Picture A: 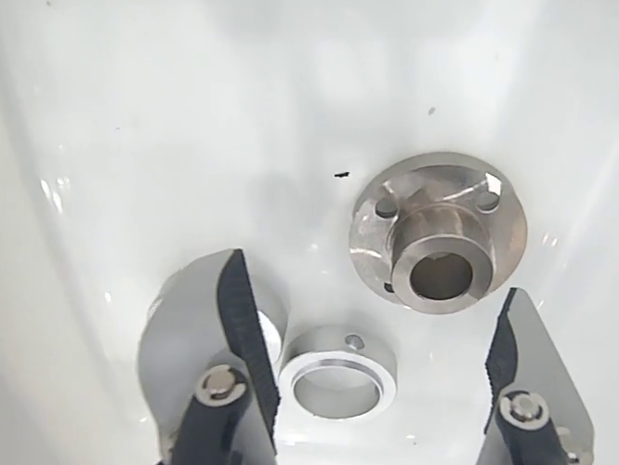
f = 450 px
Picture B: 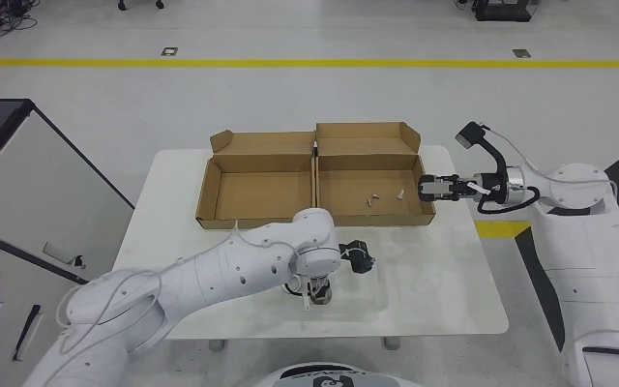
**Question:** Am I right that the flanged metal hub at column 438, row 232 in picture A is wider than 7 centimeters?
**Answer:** no

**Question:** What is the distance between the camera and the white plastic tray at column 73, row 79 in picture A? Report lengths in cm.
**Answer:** 11.6

